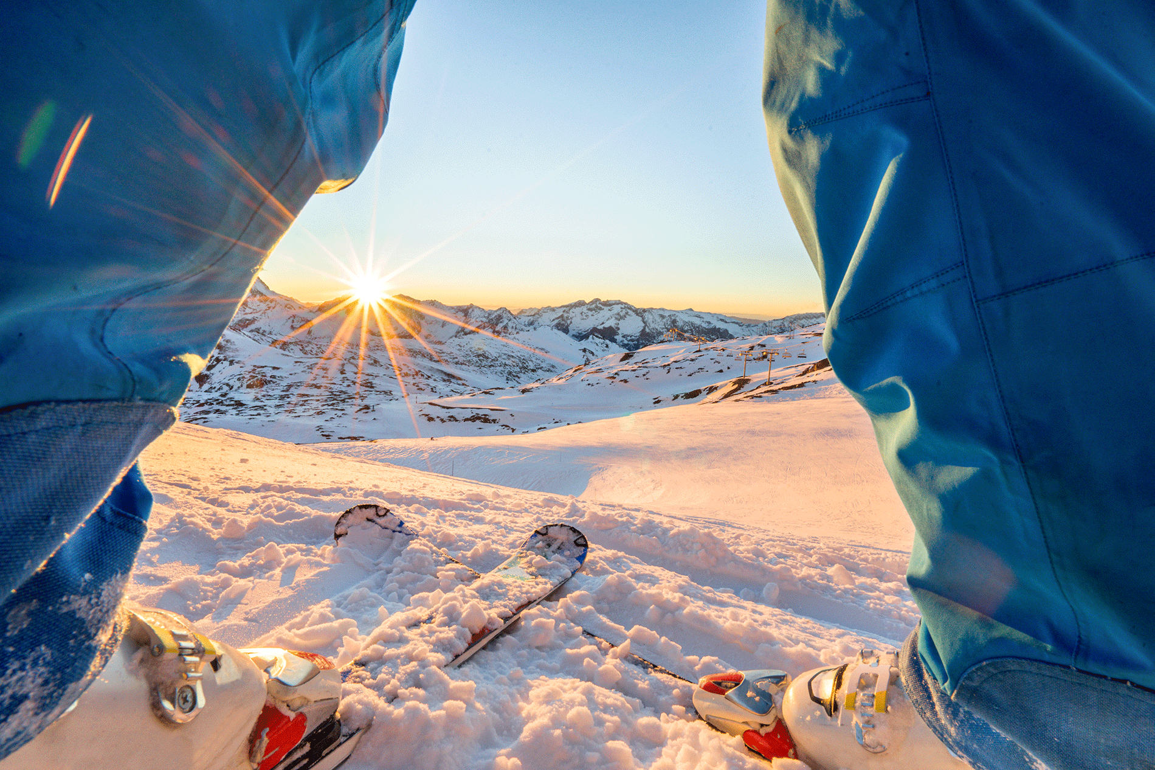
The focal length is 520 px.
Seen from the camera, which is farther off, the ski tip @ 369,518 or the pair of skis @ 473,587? the ski tip
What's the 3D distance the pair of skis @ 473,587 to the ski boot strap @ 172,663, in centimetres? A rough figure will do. approximately 35cm
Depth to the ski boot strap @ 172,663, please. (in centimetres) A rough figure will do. approximately 39cm
